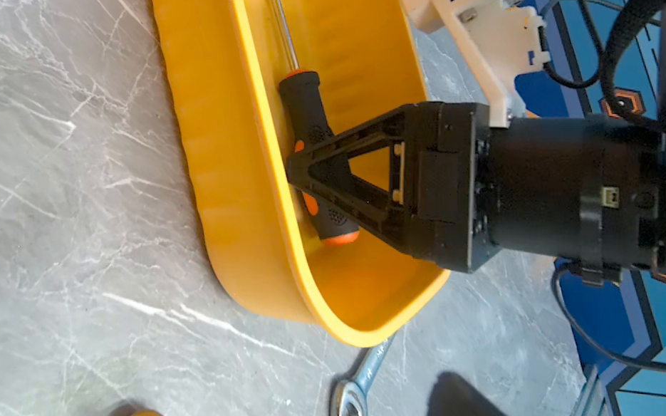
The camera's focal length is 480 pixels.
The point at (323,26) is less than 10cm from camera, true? No.
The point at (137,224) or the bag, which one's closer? Not visible.
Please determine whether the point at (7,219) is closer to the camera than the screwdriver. Yes.
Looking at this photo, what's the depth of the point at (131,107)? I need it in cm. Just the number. 20.4
